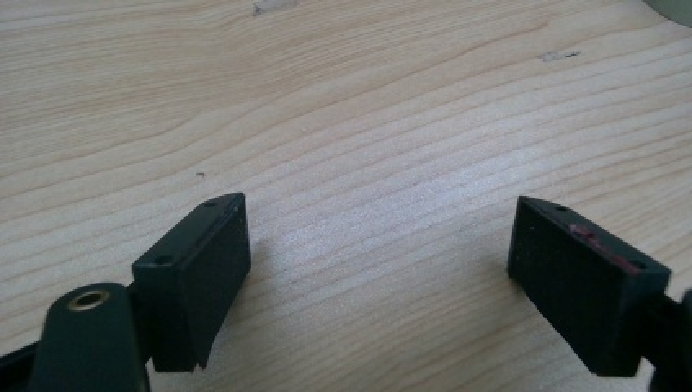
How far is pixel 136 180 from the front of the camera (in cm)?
11.9

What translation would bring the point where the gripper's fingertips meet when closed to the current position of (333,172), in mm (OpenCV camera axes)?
(-14, -16, 9)

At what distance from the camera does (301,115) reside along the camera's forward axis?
0.133 meters

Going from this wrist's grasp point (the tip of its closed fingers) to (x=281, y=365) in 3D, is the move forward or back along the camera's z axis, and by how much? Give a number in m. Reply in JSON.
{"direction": "back", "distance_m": 0.019}

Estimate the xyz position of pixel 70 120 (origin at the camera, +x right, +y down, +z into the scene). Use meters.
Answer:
(-0.103, -0.028, 0.131)

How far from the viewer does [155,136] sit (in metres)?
0.128

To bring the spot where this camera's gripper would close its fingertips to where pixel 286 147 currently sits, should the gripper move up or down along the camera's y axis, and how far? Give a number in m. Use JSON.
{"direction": "up", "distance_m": 0.025}

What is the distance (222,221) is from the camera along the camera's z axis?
76mm

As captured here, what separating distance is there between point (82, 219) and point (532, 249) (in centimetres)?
13.2

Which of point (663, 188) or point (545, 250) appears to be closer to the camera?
point (545, 250)

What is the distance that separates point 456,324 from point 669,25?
0.172 meters

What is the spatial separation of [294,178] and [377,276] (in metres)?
0.043

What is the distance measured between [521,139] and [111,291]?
0.130m

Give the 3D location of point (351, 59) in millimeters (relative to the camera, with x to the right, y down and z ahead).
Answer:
(2, -57, 147)

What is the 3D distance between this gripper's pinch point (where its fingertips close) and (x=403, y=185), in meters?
0.016

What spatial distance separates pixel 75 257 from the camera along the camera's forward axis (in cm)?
10.7

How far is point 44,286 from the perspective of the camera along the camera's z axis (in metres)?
0.103

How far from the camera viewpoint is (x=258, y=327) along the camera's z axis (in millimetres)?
99

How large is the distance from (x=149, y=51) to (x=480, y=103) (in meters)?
0.138

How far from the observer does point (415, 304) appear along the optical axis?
0.102 meters

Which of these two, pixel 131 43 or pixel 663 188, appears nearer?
pixel 663 188

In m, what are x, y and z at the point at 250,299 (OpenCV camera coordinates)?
(-0.028, 0.030, 0.102)

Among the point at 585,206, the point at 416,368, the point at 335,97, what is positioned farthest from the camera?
the point at 335,97

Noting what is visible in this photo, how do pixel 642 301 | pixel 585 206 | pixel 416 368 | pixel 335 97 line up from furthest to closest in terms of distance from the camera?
pixel 335 97 → pixel 585 206 → pixel 416 368 → pixel 642 301

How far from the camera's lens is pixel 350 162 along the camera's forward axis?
124 mm

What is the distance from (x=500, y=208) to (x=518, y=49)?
0.079m

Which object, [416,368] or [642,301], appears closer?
[642,301]
